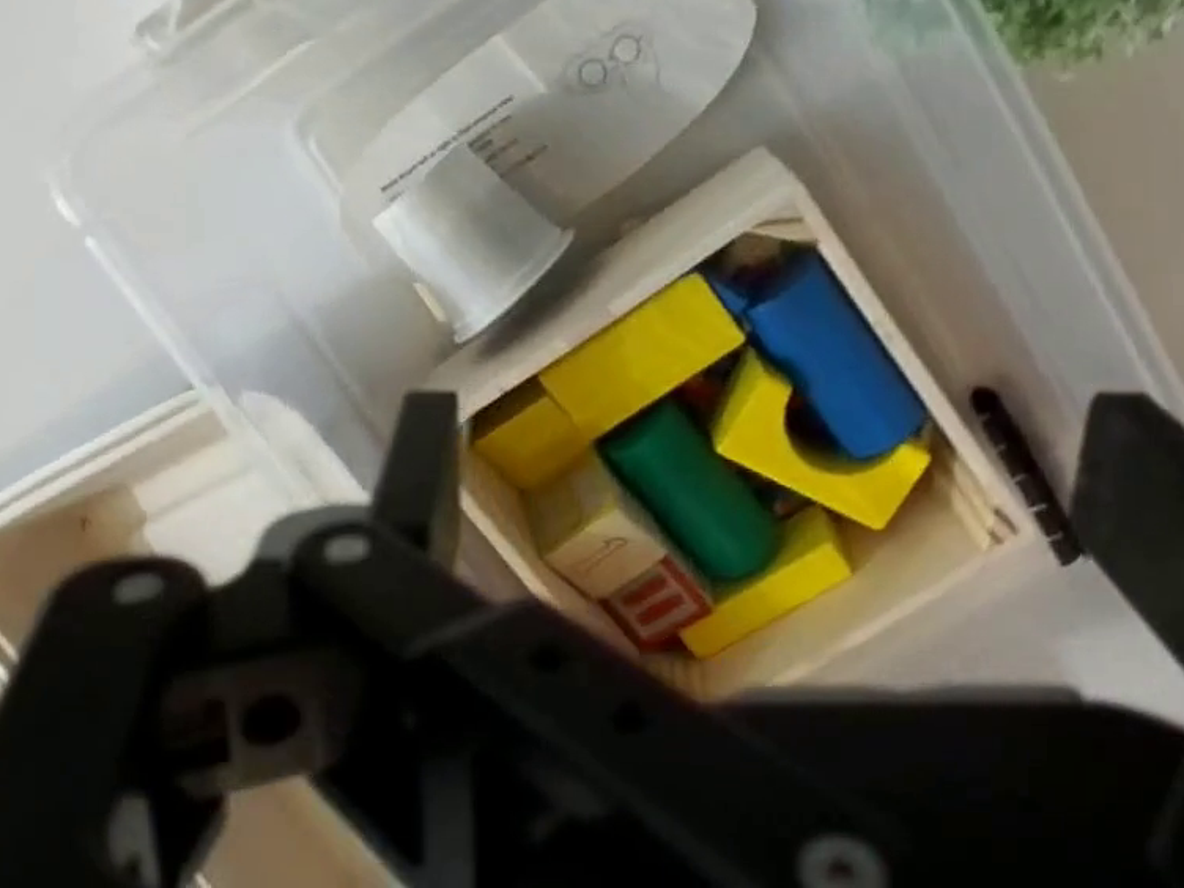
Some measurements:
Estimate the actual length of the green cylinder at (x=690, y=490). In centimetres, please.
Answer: about 7 cm
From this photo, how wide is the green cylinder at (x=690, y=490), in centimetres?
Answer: about 3 cm
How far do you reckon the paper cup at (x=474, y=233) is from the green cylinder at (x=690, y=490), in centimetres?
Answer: about 11 cm
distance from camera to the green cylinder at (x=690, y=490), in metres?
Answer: about 0.37 m
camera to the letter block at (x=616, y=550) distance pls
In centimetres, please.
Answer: about 36 cm
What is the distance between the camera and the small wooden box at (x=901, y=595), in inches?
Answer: about 14 in
